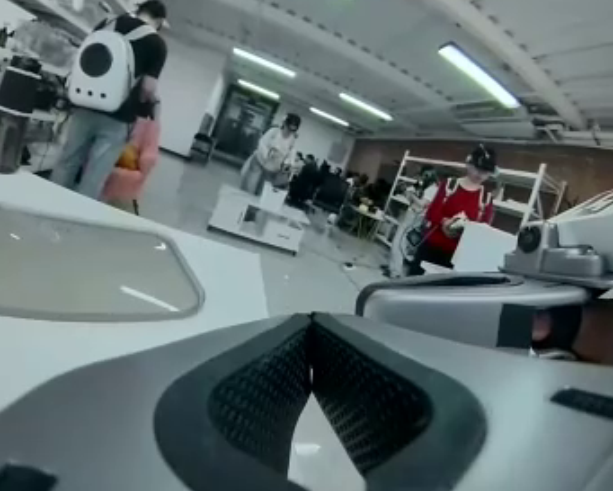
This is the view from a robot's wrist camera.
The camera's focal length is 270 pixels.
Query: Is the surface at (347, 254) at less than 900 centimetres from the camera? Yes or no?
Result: yes
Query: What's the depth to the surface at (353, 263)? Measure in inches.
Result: About 140.9 inches from the camera.
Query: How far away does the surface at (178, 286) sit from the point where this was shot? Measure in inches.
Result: About 16.4 inches.
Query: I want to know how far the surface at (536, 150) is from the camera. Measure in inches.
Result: It's about 121.4 inches away.
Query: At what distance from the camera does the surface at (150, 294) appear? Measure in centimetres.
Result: Its depth is about 37.0 centimetres.
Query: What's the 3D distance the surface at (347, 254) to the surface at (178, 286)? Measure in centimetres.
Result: Close to 353.0 centimetres.
